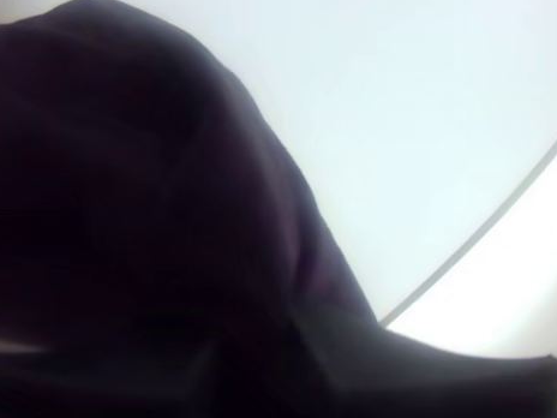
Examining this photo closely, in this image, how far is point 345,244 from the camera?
21.96 inches

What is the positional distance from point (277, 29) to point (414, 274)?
16.40 inches

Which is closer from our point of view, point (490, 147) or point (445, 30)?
point (445, 30)

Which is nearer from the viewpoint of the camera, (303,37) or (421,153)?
(303,37)

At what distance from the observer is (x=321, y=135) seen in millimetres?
470

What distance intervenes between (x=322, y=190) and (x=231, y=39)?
0.702 feet

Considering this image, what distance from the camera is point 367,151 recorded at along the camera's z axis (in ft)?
1.614

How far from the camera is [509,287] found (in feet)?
2.253

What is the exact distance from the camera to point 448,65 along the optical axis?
1.485 ft

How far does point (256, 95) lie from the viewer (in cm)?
43.2

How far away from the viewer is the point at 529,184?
573 mm

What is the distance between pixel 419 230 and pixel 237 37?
36.4 cm

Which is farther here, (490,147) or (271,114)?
(490,147)

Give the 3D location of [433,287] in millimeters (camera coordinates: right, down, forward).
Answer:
(256, 131, 640)

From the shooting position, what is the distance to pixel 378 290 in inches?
24.23

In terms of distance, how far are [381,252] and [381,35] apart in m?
0.300

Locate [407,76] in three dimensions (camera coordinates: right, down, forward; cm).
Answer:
(15.3, -15.5, 45.2)
